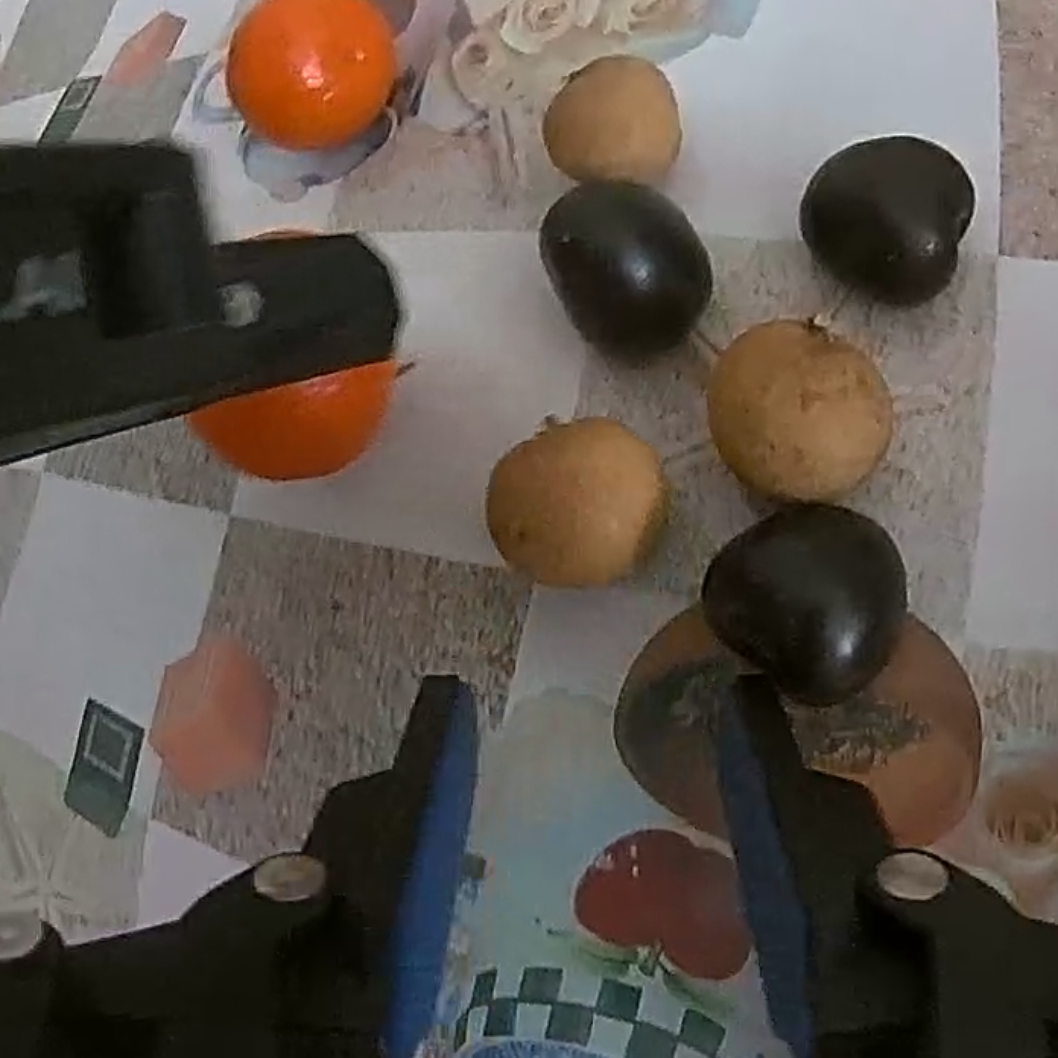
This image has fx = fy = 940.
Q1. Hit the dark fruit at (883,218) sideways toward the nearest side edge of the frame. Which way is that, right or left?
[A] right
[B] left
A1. A

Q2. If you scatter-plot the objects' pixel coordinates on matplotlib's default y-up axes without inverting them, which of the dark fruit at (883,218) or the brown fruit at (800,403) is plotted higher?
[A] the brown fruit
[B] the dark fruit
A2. A

